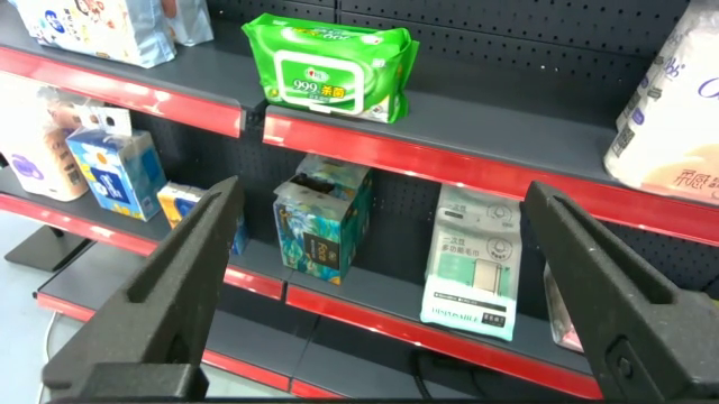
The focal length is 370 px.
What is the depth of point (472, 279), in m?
0.696
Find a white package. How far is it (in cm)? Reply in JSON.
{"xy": [191, 37], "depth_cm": 59.7}
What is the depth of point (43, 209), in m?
0.826
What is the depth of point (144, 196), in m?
0.772
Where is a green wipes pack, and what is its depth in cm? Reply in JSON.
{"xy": [335, 67], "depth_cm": 42.3}
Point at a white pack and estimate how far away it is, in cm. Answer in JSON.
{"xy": [475, 253], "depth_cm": 71.1}
